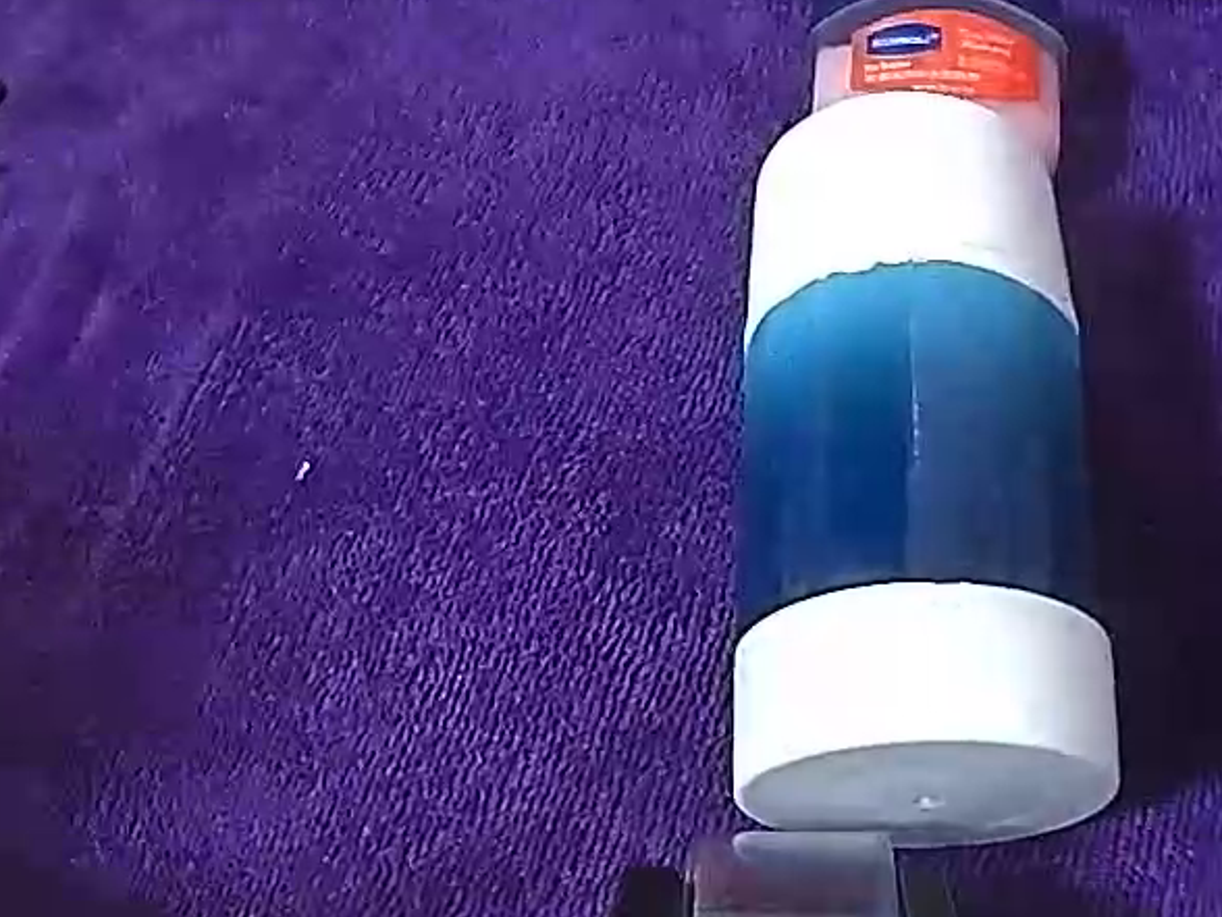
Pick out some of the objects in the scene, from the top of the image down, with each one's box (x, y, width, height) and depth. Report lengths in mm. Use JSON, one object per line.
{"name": "white cylindrical cap", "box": [744, 91, 330, 238], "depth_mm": 128}
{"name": "blue and white bottle", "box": [734, 91, 384, 753], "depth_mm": 103}
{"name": "white cylindrical cap", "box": [734, 580, 386, 266], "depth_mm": 102}

